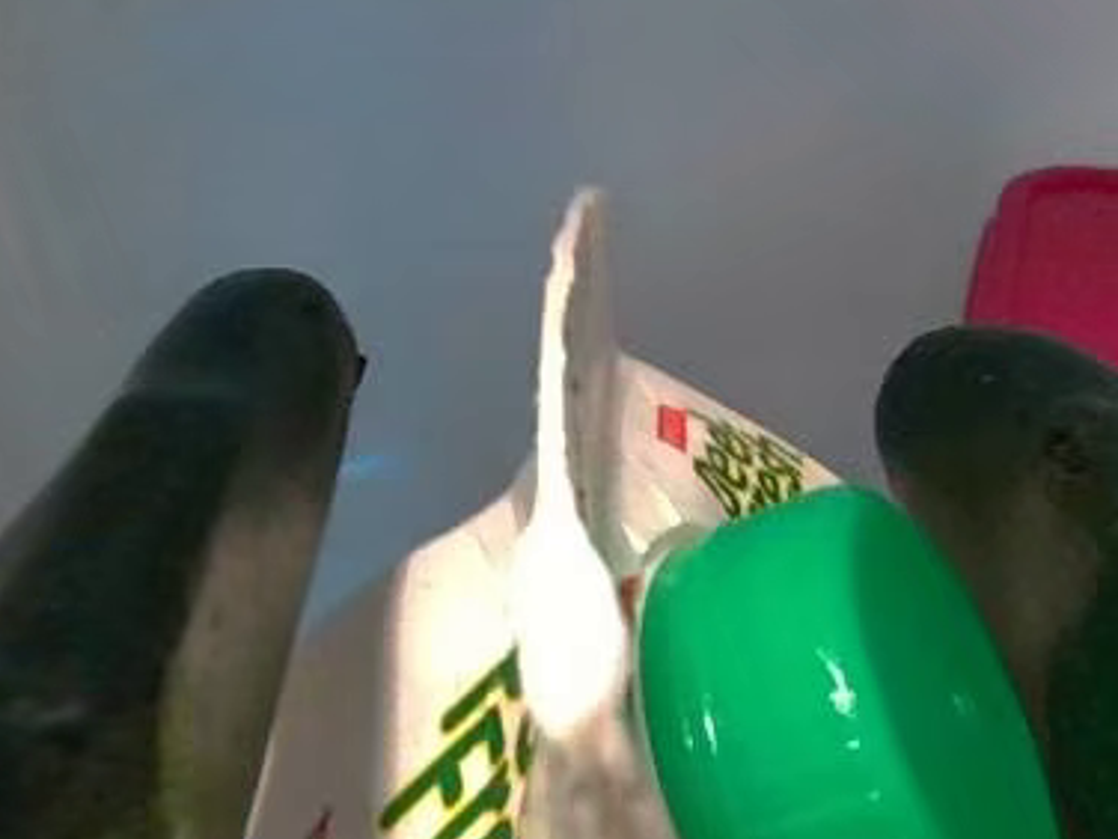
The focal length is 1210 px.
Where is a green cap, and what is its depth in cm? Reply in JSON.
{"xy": [842, 745], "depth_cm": 6.9}
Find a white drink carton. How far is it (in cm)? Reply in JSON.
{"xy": [441, 798], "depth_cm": 8.6}
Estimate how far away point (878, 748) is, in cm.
6.9
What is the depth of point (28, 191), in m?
0.190
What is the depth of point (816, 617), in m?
0.074
